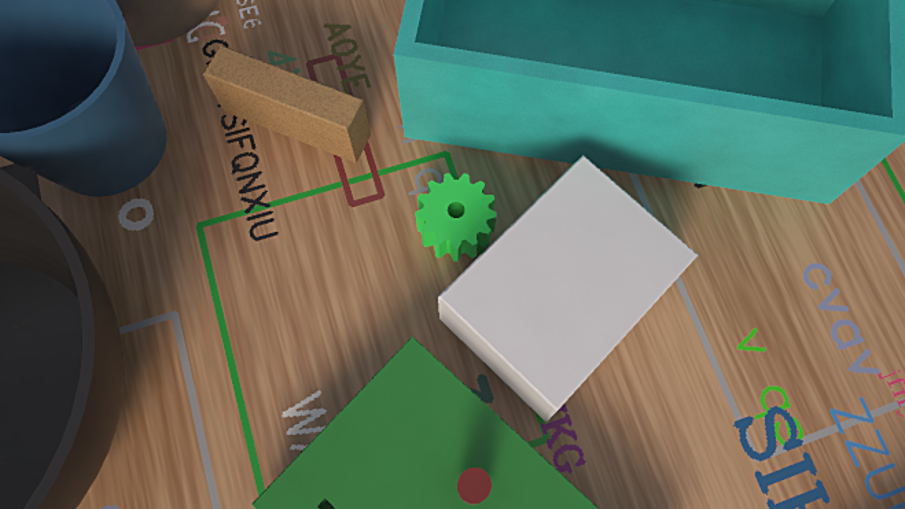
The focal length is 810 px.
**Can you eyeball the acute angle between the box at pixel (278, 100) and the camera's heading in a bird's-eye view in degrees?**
67 deg.

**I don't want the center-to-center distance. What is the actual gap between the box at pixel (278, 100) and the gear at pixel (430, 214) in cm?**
3.9 centimeters.

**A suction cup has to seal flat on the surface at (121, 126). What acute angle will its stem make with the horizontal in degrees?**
8 deg.

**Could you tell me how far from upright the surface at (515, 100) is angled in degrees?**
0 deg.

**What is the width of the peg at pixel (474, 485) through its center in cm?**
1.3 centimeters.

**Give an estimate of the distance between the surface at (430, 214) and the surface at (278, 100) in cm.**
8.4 centimeters.

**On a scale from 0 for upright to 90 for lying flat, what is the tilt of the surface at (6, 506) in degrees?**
90 deg.

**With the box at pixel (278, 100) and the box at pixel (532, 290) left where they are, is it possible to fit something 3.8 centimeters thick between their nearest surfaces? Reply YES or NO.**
YES.

